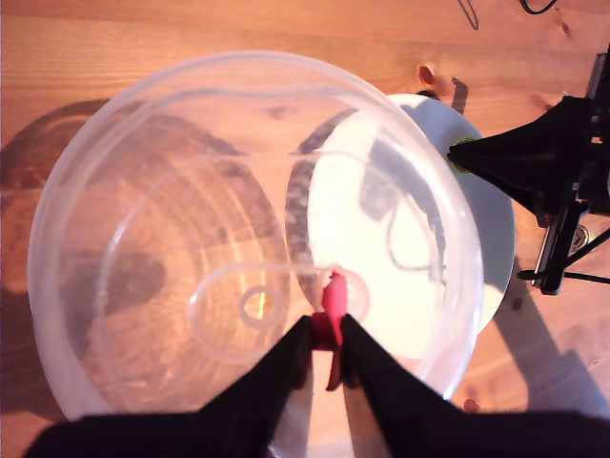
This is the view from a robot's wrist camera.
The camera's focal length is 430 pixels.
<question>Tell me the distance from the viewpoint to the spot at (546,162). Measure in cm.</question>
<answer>28.8 cm</answer>
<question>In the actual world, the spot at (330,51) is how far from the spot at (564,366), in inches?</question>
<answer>14.5 in</answer>
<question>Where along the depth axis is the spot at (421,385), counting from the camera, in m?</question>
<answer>0.089 m</answer>
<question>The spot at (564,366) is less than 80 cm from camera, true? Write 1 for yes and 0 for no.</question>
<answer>1</answer>
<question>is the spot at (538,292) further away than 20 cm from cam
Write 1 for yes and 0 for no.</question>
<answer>1</answer>
